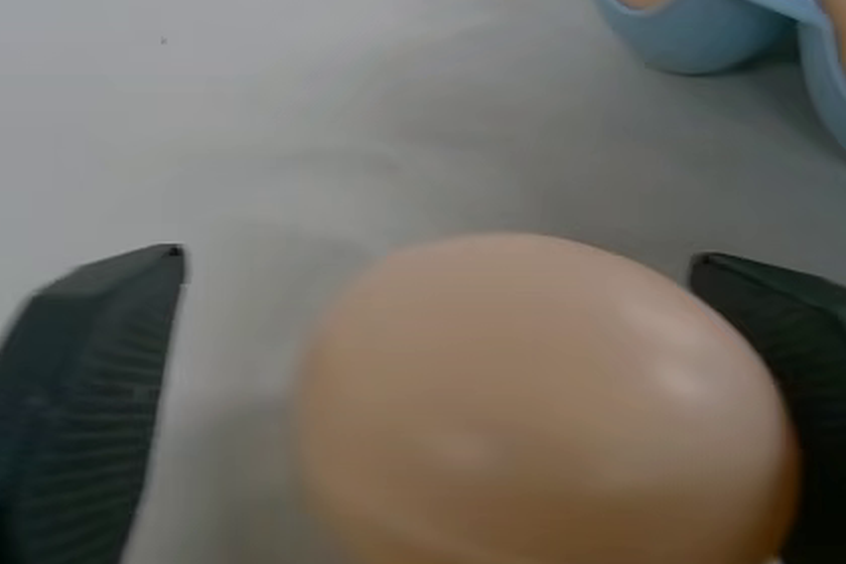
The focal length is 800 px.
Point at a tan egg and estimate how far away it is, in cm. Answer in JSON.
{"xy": [544, 446], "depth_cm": 6.5}
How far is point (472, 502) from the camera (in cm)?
6.6
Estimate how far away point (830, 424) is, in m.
0.072
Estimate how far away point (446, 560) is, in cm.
6.8
